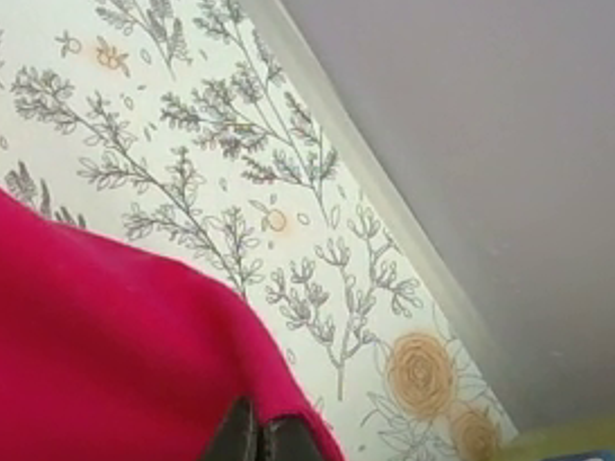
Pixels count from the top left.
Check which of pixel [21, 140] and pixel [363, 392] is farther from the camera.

It would be pixel [363, 392].

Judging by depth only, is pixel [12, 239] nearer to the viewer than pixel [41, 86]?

yep

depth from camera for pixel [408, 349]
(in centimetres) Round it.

40 cm or so.

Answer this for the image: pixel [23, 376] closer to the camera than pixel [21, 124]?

yep

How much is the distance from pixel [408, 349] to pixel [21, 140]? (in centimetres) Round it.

roughly 19 cm

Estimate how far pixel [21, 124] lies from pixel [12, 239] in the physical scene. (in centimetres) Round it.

About 12 cm.

